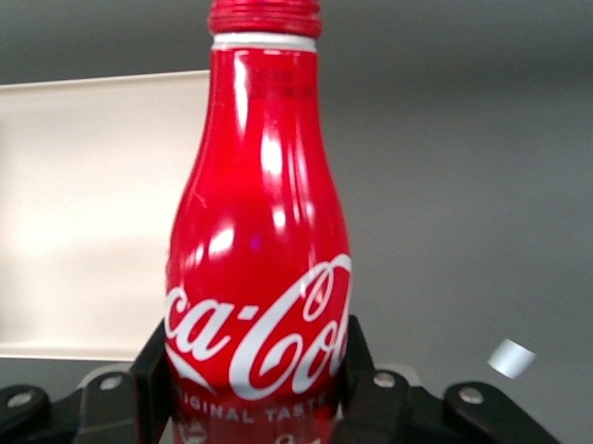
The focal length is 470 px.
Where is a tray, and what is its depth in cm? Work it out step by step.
Pixel: (71, 214)
Edge pixels: (49, 82), (69, 359)
Size in pixels = sqrt((69 - 49)**2 + (359 - 82)**2) = 278 px
True size ~ 26.9 cm
Depth = focal length * true size / size in pixels = 470 * 26.9 / 278 = 45.5 cm
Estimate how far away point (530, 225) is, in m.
0.39
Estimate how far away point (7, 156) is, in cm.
45.3
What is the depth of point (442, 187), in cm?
40.1
